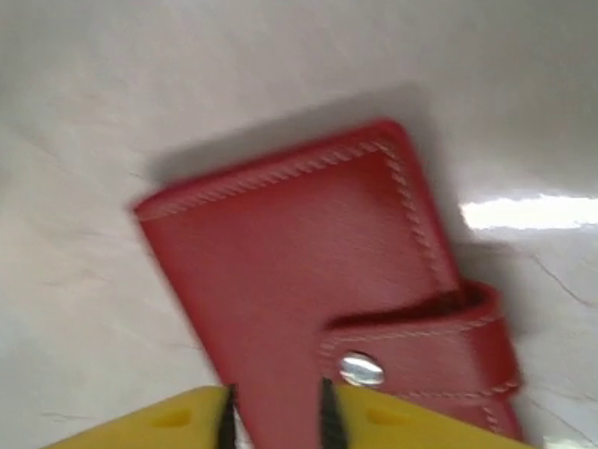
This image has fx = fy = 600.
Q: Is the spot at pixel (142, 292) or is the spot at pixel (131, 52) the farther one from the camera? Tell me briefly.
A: The spot at pixel (142, 292), I'd say.
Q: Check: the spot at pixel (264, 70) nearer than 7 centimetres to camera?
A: nope
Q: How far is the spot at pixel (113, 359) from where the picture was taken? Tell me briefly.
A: I'd estimate 21.3 centimetres.
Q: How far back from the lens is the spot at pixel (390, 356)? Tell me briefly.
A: Close to 13.8 centimetres.
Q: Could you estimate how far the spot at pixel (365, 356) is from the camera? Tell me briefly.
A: I'd say 14.0 centimetres.
